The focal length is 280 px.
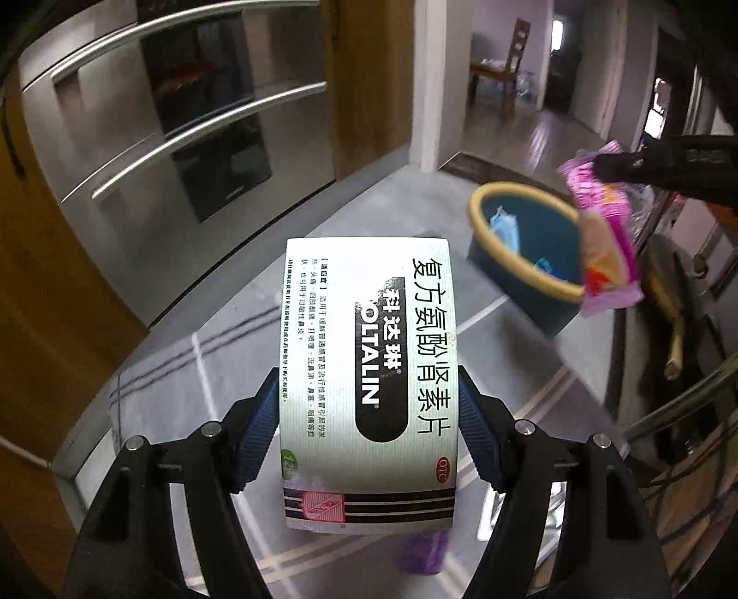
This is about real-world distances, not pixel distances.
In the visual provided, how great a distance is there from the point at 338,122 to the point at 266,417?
719mm

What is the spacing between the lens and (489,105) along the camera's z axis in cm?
192.3

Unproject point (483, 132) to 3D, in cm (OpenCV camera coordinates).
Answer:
(70.6, -101.6, 136.4)

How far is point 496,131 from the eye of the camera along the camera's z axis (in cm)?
140.1

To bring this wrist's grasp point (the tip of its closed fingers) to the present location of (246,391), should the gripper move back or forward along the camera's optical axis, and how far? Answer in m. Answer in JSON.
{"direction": "forward", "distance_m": 0.125}

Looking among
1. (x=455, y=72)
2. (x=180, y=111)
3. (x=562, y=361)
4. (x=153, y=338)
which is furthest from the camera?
(x=455, y=72)

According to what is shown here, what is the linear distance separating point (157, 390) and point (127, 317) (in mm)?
261

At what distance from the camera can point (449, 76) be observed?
0.707 m

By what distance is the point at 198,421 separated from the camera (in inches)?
9.12

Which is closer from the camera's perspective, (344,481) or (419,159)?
(344,481)

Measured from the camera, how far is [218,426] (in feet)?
0.240

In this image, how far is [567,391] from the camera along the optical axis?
0.235 metres

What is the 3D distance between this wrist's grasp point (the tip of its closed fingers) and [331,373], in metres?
0.031

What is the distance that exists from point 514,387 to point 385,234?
57.3 cm

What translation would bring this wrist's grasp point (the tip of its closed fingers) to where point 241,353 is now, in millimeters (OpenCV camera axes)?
(-131, 19, 150)

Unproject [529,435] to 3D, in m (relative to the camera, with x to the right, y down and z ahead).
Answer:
(0.049, 0.040, 0.068)

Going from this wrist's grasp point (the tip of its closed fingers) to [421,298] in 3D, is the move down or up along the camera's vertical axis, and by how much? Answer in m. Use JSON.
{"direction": "up", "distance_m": 0.036}

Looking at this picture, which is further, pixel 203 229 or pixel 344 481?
pixel 203 229

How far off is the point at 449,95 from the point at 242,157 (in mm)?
772

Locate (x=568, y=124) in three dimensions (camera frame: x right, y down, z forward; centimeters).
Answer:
(214.5, -188.3, 197.3)

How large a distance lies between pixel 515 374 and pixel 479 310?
84mm

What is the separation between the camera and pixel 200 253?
49.1cm

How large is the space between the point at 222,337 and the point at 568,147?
230.2 centimetres

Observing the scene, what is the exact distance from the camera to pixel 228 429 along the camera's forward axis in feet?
0.243

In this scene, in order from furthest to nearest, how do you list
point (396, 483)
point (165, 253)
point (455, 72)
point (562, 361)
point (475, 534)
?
point (455, 72) > point (165, 253) > point (562, 361) > point (475, 534) > point (396, 483)

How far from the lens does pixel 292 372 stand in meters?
0.103

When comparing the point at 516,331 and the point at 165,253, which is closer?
the point at 516,331
